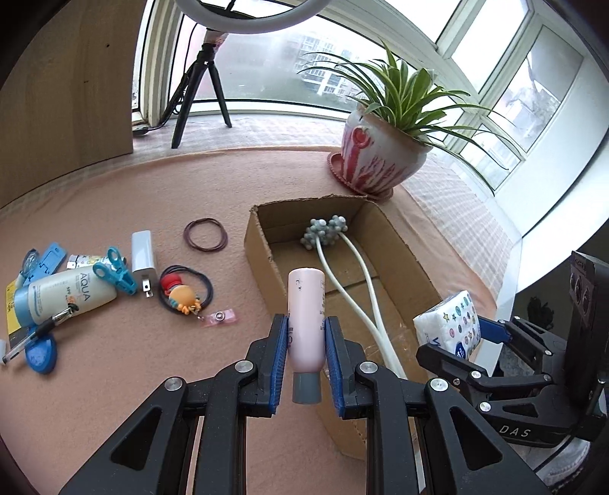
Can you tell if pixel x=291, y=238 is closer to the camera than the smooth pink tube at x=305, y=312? No.
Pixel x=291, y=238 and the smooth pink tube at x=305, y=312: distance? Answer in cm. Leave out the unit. 18.1
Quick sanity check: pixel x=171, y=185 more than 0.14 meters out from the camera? Yes.
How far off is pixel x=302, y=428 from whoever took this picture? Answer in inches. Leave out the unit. 6.9
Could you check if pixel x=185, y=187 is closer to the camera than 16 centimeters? No.
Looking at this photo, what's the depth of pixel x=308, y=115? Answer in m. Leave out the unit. 0.596
